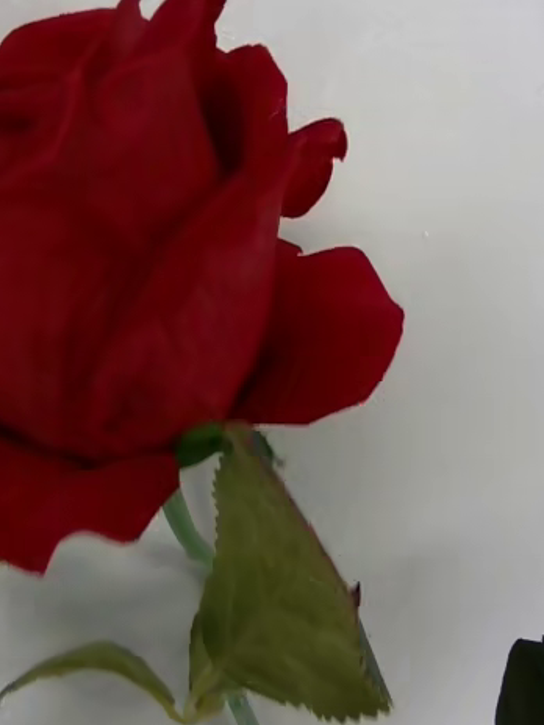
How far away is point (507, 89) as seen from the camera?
144 millimetres

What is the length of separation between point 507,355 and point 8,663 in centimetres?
14.9

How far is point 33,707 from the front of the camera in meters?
0.152

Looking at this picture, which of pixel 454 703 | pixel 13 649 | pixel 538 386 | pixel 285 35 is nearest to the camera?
pixel 285 35

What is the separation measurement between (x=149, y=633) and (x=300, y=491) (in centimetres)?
5.4

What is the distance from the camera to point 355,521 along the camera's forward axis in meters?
0.167

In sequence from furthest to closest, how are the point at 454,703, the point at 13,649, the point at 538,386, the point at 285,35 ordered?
1. the point at 454,703
2. the point at 538,386
3. the point at 13,649
4. the point at 285,35

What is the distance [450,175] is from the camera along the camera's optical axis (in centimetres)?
14.6

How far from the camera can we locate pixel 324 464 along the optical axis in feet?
0.519

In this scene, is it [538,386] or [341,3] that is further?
[538,386]

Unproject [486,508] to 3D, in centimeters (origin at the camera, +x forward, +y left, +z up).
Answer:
(18.0, -6.1, -4.2)

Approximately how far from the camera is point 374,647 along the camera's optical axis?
0.183 metres

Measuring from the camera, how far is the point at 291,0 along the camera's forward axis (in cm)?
12.4

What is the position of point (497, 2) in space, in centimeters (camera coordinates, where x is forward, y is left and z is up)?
(13.8, -5.0, 8.0)

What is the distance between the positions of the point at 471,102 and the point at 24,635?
0.542 feet

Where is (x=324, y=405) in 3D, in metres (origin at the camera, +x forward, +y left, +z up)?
(0.092, -0.008, -0.006)

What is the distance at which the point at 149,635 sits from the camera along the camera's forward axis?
0.156 m

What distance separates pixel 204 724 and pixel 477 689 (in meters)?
0.091

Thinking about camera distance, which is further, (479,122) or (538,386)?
(538,386)

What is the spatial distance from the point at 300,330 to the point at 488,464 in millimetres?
101

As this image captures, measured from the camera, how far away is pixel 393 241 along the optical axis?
14.6 centimetres

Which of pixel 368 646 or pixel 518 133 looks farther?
pixel 368 646

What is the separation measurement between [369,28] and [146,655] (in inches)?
6.28
